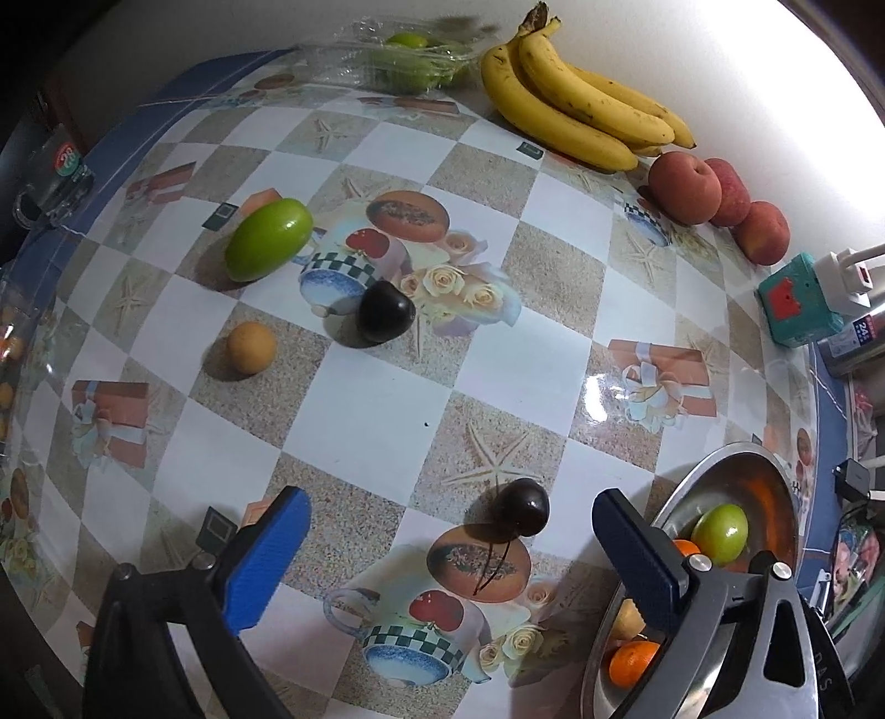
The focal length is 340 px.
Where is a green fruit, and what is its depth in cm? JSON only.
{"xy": [270, 238], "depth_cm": 14.6}
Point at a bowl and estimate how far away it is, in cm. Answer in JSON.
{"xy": [719, 464], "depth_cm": 15.5}
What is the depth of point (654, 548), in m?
0.071
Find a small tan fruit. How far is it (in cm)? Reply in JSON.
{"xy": [250, 348], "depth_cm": 14.0}
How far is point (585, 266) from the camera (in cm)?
20.3
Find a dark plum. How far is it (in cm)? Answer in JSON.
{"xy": [523, 506], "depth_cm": 14.4}
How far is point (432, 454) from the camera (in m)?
0.163
